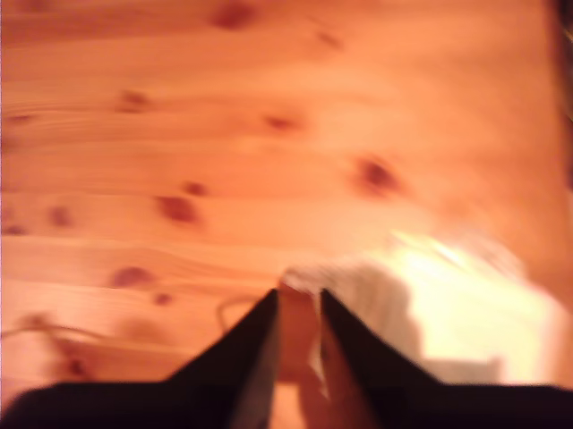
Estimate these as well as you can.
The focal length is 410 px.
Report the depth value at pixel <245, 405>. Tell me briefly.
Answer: 85 mm or so.
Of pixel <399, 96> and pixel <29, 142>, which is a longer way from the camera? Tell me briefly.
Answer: That would be pixel <29, 142>.
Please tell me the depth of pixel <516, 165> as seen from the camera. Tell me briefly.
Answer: Estimated at 344 mm.
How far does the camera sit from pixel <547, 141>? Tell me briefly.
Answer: Around 343 mm.
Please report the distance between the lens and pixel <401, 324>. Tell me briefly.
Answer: The camera is 334 mm from pixel <401, 324>.
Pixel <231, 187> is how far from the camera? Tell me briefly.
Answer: About 395 mm.
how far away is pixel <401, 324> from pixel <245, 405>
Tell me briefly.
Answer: Around 273 mm, point to point.
